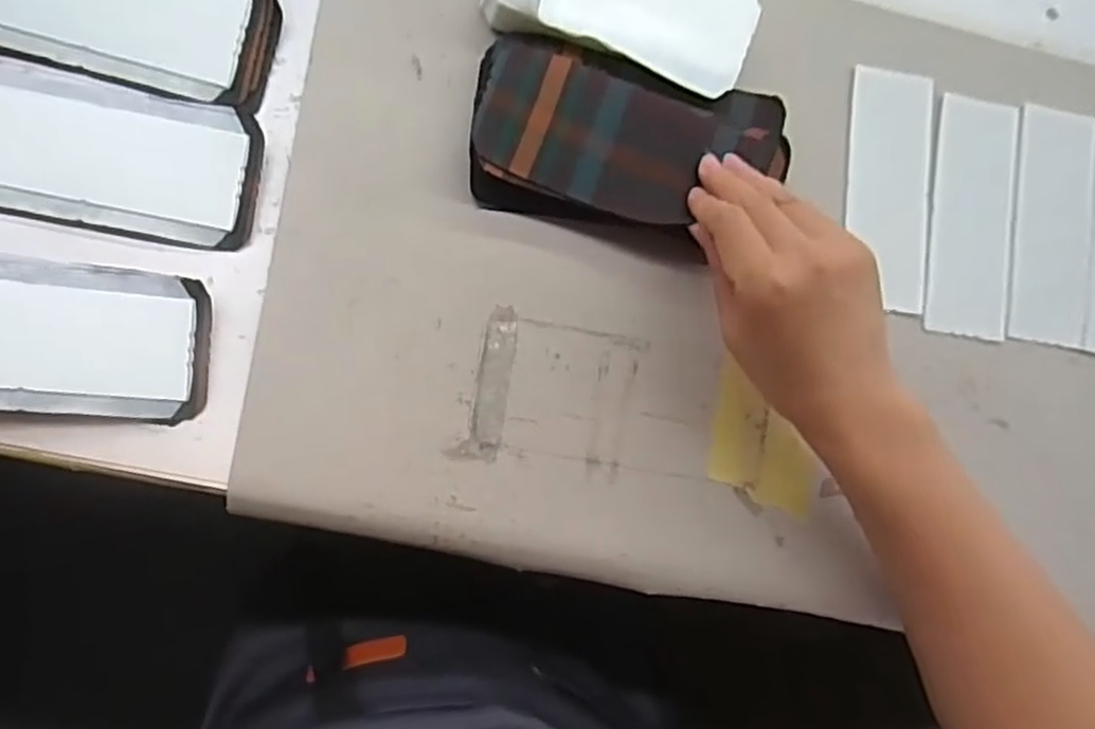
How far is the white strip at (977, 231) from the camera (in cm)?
43.1
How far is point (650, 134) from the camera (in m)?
0.39
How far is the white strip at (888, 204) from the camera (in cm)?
42.9
